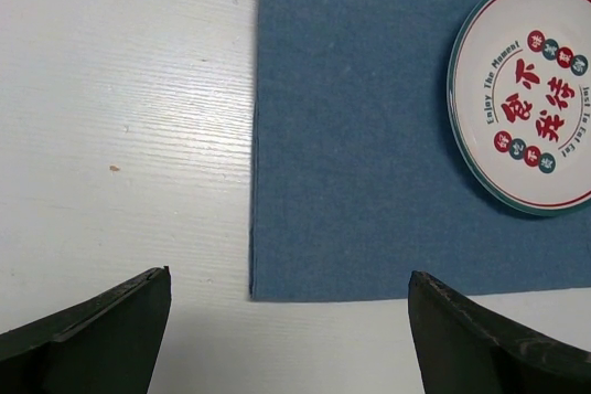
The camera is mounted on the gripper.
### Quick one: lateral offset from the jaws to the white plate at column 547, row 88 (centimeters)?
right 22.0

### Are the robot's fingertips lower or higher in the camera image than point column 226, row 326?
higher

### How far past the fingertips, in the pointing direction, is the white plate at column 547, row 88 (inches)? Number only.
10.1

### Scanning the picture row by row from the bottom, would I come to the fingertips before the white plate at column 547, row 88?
yes

